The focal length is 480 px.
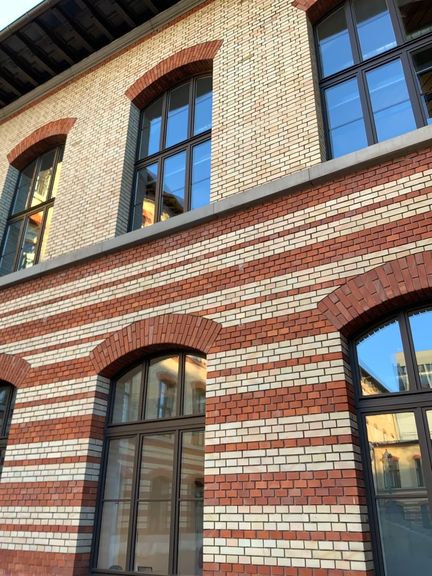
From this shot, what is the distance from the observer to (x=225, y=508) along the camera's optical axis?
471 centimetres

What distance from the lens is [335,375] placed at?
462 centimetres

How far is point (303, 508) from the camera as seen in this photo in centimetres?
425

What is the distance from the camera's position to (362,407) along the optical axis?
4598 mm

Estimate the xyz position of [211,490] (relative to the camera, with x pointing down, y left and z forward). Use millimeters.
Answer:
(2114, 36, 4891)

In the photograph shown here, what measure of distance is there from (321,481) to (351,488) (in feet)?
0.84

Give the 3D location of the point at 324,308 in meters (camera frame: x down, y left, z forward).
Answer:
(0.27, -1.11, 4.92)

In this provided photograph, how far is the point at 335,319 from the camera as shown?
484cm

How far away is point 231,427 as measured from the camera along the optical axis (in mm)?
4977

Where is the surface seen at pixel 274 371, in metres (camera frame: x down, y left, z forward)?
(0.91, -0.61, 4.94)

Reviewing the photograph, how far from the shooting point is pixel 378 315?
478 centimetres

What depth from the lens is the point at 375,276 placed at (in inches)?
190

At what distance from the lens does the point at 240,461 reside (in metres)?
4.79

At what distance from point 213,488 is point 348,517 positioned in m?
1.40
